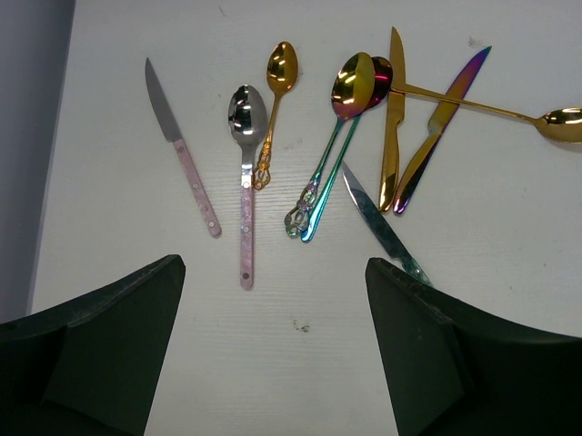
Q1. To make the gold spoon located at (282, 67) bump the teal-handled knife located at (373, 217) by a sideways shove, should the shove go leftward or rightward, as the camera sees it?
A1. Rightward

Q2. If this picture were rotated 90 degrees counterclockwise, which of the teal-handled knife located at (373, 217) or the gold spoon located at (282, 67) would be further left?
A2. The gold spoon

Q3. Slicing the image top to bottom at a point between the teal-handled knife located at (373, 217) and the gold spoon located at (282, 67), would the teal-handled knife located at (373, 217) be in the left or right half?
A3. Right

